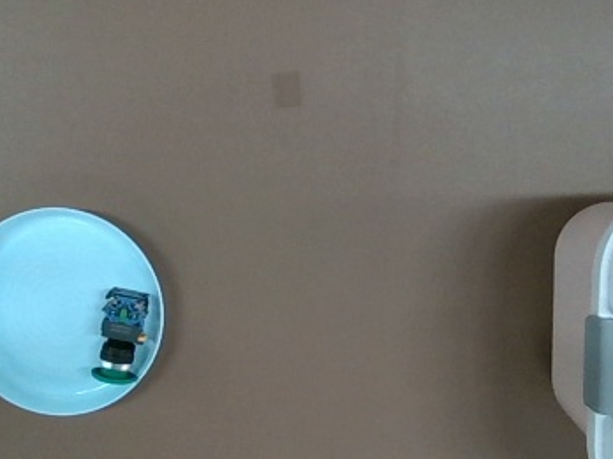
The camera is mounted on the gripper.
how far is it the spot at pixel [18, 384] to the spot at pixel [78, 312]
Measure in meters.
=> 0.085
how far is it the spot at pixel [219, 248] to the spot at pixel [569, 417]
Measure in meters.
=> 0.344
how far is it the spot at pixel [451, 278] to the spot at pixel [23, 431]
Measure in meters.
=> 0.409
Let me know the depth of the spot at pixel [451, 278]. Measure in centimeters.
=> 61.0
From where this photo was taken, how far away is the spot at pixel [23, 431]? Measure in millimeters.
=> 601
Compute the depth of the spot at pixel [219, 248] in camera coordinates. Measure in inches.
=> 23.4
